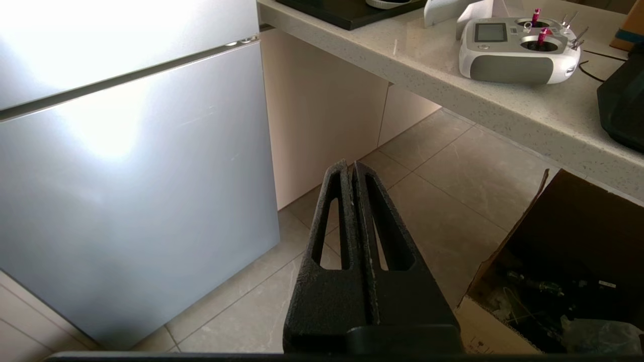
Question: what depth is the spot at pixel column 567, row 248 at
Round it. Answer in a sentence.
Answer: Its depth is about 113 cm.

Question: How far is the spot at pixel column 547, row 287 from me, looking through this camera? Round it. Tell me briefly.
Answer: Around 103 cm.

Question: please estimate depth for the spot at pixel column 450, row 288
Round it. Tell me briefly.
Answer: Close to 113 cm.

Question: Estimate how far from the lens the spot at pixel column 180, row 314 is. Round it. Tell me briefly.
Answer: 106 cm from the camera.

